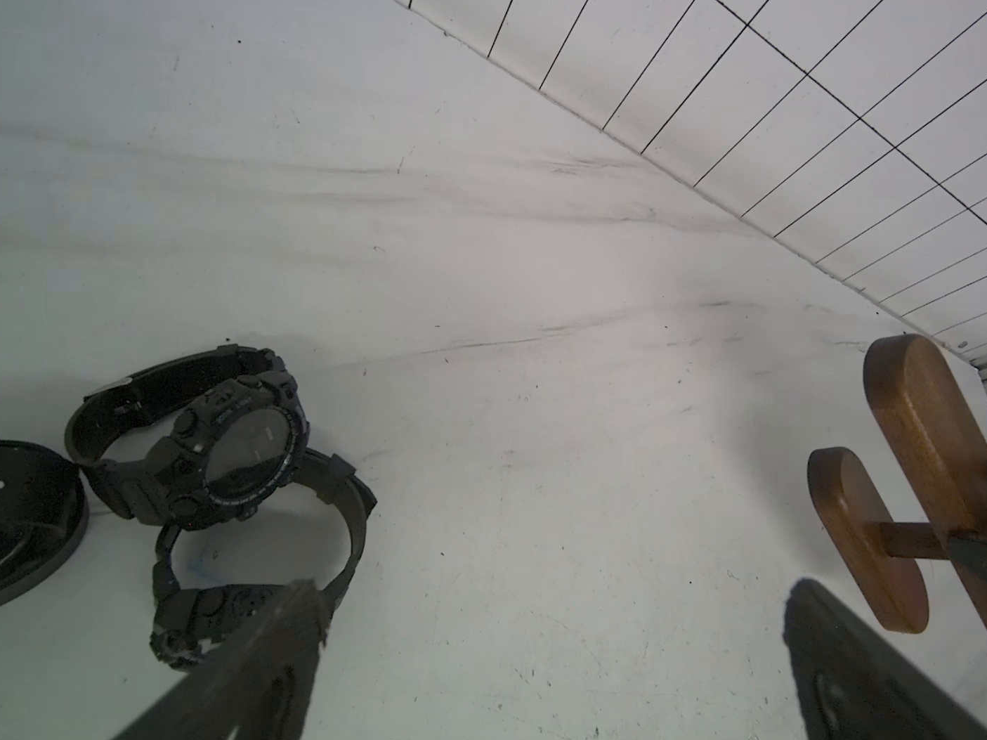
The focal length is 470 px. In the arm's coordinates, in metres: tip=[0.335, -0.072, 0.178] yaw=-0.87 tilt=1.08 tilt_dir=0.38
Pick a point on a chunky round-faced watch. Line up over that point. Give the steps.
Chunky round-faced watch: at (212, 469)
Where the gripper would land: (364, 615)
Gap right in the image ≈ -0.070 m
Gap up in the image ≈ 0.041 m
Image right, in the arm's axes = (cos(yaw), sin(yaw)) = (cos(-0.87), sin(-0.87)) = (0.645, -0.764)
Image up, in the arm's axes = (-sin(yaw), cos(yaw)) = (0.764, 0.645)
Move = gap right * image right + gap up * image up = -0.070 * (0.645, -0.764) + 0.041 * (0.764, 0.645) = (-0.014, 0.080) m
New position = tip + move = (0.335, -0.072) + (-0.014, 0.080) = (0.321, 0.008) m
Length of the move = sqrt((-0.014)^2 + 0.080^2) = 0.081 m
Lined up to begin with (within 0.02 m)? 0.081 >= 0.02, so no
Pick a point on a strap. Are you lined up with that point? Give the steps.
Strap: at (198, 616)
Where the gripper would land: (364, 615)
Gap right in the image ≈ -0.062 m
Gap up in the image ≈ -0.002 m
Image right, in the arm's axes = (cos(yaw), sin(yaw)) = (cos(-0.87), sin(-0.87)) = (0.645, -0.764)
Image up, in the arm's axes = (-sin(yaw), cos(yaw)) = (0.764, 0.645)
Move = gap right * image right + gap up * image up = -0.062 * (0.645, -0.764) + (-0.002) * (0.764, 0.645) = (-0.042, 0.046) m
New position = tip + move = (0.335, -0.072) + (-0.042, 0.046) = (0.293, -0.026) m
Length of the move = sqrt((-0.042)^2 + 0.046^2) = 0.062 m
Lined up (within 0.02 m)? 0.062 >= 0.02, so no
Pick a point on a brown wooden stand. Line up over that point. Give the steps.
Brown wooden stand: at (914, 399)
Where the gripper would land: (364, 615)
Gap right in the image ≈ 0.216 m
Gap up in the image ≈ 0.087 m
Image right, in the arm's axes = (cos(yaw), sin(yaw)) = (cos(-0.87), sin(-0.87)) = (0.645, -0.764)
Image up, in the arm's axes = (-sin(yaw), cos(yaw)) = (0.764, 0.645)
Move = gap right * image right + gap up * image up = 0.216 * (0.645, -0.764) + 0.087 * (0.764, 0.645) = (0.206, -0.109) m
New position = tip + move = (0.335, -0.072) + (0.206, -0.109) = (0.541, -0.181) m
Length of the move = sqrt(0.206^2 + (-0.109)^2) = 0.233 m
Lined up to begin with (within 0.02 m)? 0.233 >= 0.02, so no
